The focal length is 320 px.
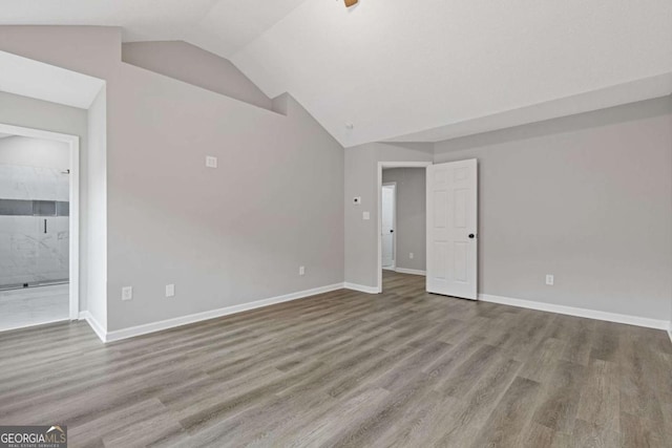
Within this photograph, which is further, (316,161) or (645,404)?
(316,161)

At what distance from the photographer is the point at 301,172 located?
4746 mm

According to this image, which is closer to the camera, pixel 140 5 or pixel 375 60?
pixel 140 5

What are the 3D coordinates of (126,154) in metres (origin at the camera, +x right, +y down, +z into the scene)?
(-2.04, -0.67, 3.07)

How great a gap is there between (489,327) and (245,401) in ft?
8.50

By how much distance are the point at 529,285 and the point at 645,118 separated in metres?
2.22

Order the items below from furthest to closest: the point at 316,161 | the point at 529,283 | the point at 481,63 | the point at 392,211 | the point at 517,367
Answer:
1. the point at 392,211
2. the point at 316,161
3. the point at 529,283
4. the point at 481,63
5. the point at 517,367

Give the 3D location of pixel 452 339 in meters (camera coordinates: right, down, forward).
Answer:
(1.11, 1.11, 3.02)

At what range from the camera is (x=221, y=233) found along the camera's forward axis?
12.4 feet

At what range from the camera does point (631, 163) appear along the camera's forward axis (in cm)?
345

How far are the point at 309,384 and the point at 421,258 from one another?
518cm

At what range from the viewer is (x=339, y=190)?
17.5 feet

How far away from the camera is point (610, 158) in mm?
3566

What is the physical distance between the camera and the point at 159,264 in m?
3.28

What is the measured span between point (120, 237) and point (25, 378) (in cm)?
125

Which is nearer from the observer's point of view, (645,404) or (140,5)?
(645,404)

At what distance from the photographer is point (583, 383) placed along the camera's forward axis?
86.8 inches

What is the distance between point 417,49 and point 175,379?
3.67 m

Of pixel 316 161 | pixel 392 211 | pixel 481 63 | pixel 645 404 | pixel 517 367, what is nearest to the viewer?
pixel 645 404

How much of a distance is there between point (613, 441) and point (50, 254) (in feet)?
25.7

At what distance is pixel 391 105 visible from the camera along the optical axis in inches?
162

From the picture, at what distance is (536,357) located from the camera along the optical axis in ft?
8.64

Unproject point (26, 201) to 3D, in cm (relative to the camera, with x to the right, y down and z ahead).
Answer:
(-547, -39, 559)
